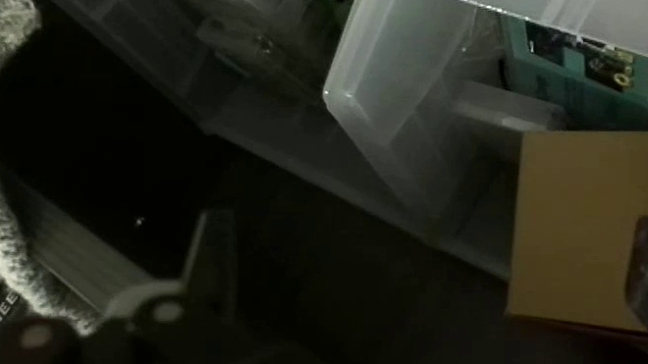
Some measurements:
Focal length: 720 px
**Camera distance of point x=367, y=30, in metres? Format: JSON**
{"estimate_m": 0.349}

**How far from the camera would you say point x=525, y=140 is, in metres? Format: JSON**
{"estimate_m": 0.391}

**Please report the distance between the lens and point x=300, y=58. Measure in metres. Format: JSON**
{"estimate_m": 0.550}

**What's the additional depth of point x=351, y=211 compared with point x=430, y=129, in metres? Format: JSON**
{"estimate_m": 0.248}

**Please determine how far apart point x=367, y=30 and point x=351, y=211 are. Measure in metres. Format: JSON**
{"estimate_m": 0.344}

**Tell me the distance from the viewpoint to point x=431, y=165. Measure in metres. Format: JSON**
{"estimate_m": 0.453}

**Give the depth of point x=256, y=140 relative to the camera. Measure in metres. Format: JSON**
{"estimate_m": 0.668}

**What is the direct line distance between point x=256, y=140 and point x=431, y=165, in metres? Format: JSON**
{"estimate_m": 0.253}

